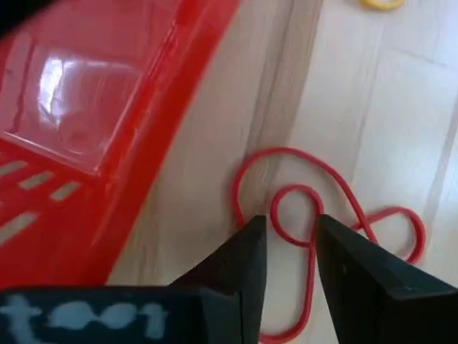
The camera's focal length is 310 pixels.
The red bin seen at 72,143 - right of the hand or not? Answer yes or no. No
